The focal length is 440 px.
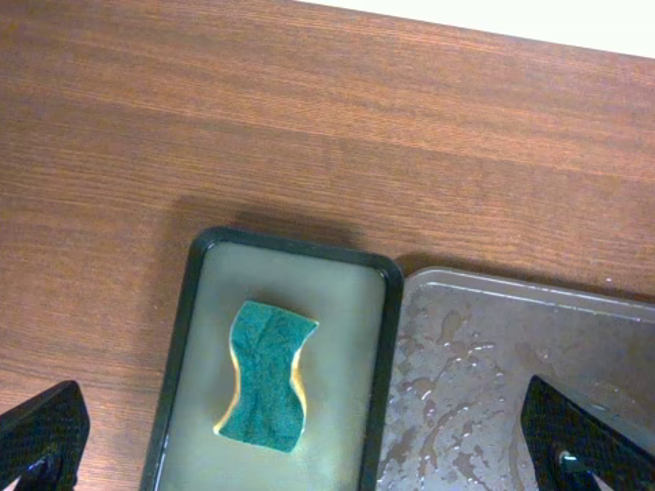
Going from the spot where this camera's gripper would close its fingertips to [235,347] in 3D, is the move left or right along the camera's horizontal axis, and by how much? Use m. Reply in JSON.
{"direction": "left", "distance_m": 0.074}

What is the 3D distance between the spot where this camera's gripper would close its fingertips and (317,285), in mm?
325

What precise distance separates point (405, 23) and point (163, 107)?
0.919ft

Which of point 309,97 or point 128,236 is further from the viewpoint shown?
point 309,97

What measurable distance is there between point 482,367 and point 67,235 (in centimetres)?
41.4

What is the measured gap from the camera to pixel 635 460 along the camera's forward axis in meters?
0.066

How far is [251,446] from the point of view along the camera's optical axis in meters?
0.387

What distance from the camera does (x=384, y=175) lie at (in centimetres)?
45.9

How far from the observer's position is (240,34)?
470 millimetres

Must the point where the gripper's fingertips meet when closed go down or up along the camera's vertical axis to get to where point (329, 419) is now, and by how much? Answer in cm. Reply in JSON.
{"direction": "down", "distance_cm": 12.3}

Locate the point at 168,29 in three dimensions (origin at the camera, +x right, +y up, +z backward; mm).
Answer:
(-169, 230, -462)

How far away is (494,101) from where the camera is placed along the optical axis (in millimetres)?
490

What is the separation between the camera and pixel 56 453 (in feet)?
0.268

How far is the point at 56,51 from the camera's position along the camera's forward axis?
443 mm

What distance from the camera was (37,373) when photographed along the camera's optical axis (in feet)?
1.254

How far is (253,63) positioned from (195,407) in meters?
0.348

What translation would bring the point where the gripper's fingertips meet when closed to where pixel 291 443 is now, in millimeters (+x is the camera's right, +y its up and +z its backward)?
(-25, -131, -272)

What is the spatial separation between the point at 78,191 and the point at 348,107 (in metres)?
0.285

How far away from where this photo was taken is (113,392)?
1.268 feet

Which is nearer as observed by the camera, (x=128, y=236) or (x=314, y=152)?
(x=128, y=236)

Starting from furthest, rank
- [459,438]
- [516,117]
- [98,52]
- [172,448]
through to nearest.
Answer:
[516,117], [98,52], [459,438], [172,448]

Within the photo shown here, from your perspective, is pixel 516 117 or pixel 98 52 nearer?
pixel 98 52

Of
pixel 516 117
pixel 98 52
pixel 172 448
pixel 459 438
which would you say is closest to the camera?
pixel 172 448

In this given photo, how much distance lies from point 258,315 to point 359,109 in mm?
241

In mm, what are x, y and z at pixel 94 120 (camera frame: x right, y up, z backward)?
(-235, 126, -434)

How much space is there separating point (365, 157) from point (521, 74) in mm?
208

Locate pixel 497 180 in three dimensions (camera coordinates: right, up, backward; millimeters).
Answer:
(178, 68, -472)
